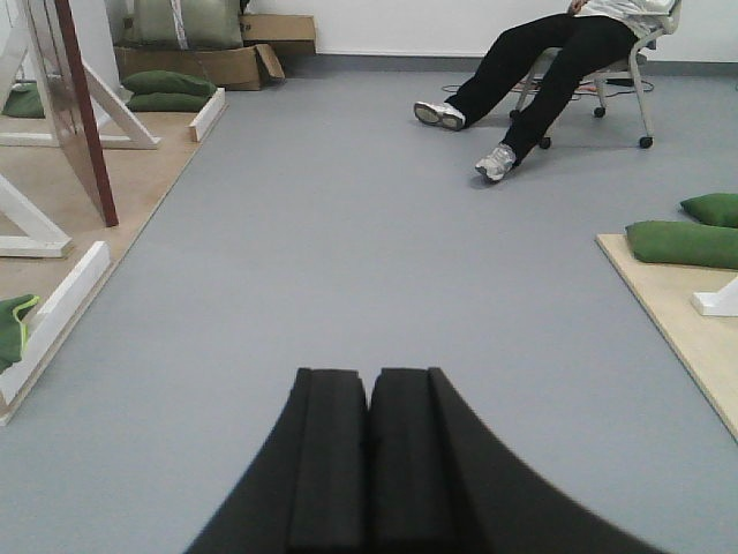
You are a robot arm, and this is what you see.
- Along the viewing direction, how far away is the surface at (123, 436)?
- 1.20 metres.
- Range to the surface at (128, 139)?
- 2.57 metres.
- What's the distance between the surface at (609, 186) and the surface at (535, 322)?
- 1.07 metres.
- please estimate depth for the surface at (535, 322)
- 1.57 metres.
